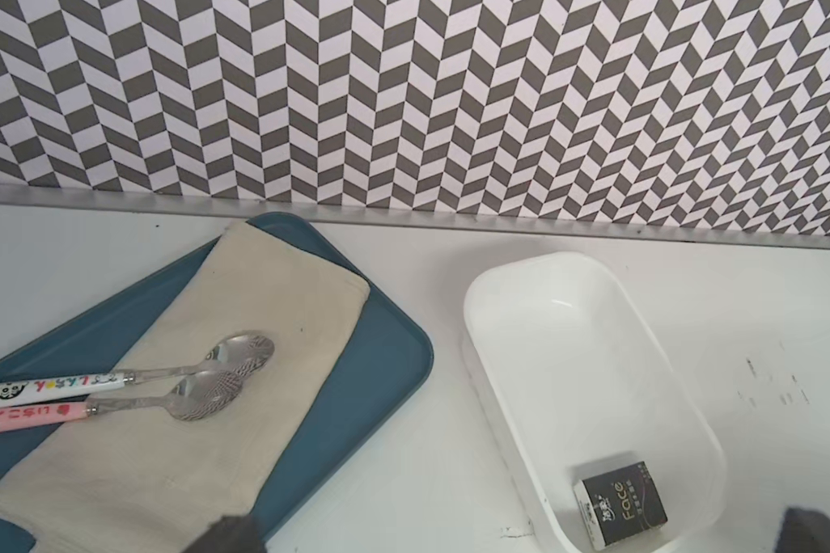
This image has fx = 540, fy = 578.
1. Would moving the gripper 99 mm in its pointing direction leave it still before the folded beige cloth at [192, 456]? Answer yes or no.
yes
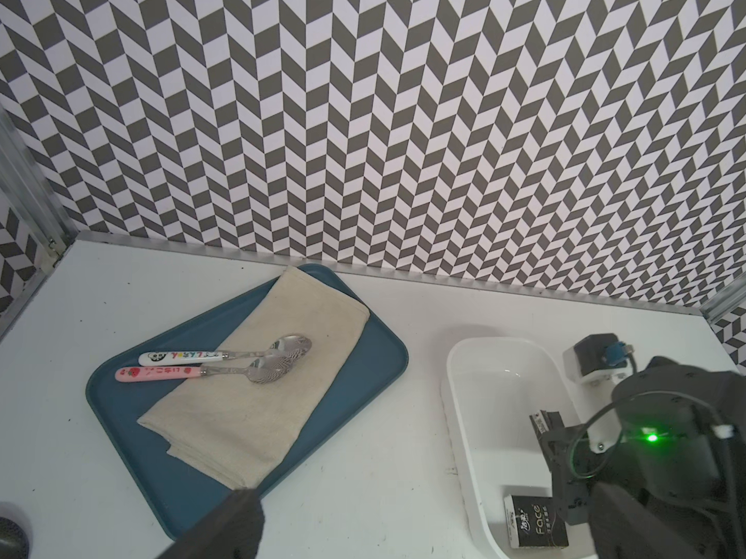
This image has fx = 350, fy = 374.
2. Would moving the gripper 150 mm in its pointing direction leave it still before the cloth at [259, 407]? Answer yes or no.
yes
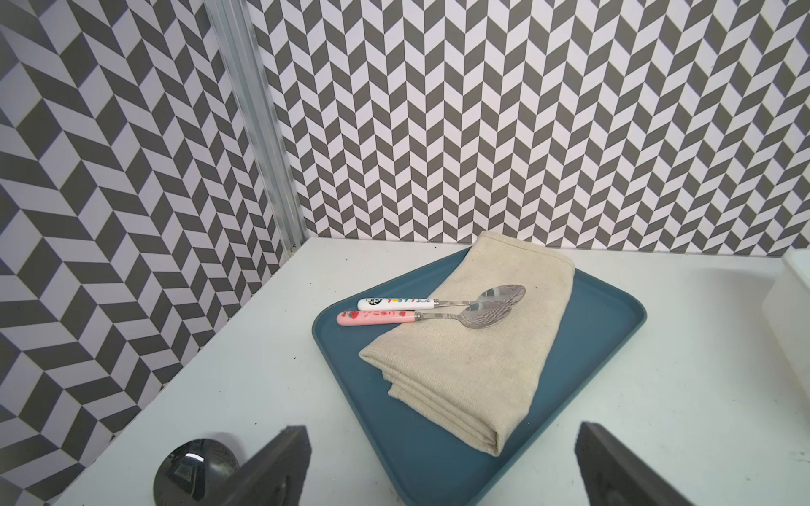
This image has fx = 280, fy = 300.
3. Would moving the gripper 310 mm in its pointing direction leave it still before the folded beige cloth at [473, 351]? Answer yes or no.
no
